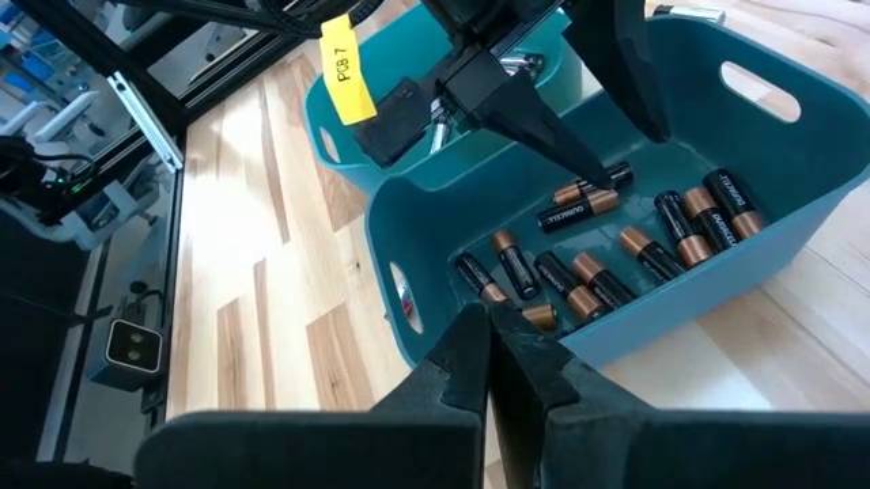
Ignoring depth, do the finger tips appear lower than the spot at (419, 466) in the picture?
No.
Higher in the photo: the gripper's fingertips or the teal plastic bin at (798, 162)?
In the photo, the teal plastic bin at (798, 162) appears higher than the gripper's fingertips.
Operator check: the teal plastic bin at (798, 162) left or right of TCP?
Looks like right.
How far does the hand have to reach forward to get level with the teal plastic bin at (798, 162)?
10.5 centimetres more.
